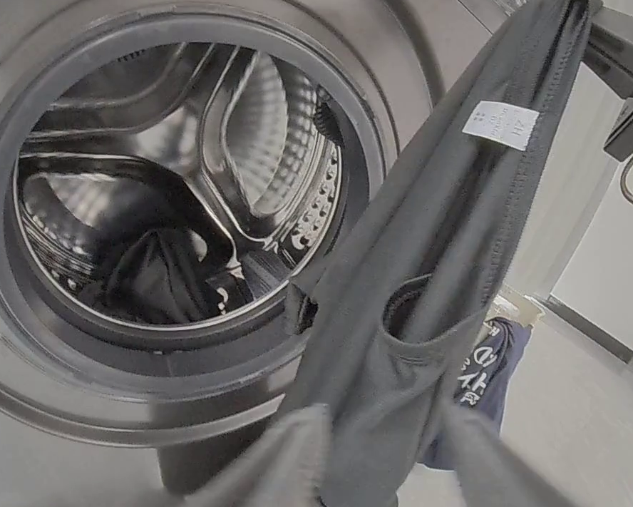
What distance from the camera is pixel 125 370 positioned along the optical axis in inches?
12.05

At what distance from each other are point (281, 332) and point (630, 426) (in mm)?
1608

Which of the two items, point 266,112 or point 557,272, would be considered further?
point 557,272

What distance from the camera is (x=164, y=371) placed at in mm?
333

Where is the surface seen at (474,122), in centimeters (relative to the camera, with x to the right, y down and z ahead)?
(7.4, -6.2, 15.8)

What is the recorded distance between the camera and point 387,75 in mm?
268

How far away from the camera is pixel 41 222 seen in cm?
46.0

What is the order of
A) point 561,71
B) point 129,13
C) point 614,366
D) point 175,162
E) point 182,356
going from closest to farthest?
point 561,71 < point 129,13 < point 182,356 < point 175,162 < point 614,366

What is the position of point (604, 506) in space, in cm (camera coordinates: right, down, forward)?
(72.1, 70.5, 69.6)

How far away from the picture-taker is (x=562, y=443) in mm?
924

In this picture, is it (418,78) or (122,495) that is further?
(122,495)

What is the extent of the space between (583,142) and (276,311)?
1844 millimetres

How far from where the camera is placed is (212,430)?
1.248ft

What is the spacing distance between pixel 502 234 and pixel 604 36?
0.404ft

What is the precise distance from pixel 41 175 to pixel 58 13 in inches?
14.50

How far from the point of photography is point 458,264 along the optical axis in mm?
156

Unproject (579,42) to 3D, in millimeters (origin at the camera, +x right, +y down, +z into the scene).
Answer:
(123, -100, 131)

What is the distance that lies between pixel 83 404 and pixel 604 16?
0.468 meters

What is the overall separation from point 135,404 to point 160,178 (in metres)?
0.317

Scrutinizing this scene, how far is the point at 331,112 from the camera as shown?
300 millimetres

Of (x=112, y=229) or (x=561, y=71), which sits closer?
(x=561, y=71)

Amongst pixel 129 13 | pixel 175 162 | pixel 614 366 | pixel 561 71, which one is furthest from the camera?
pixel 614 366

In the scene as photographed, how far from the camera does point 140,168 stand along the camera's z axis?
1.632 feet
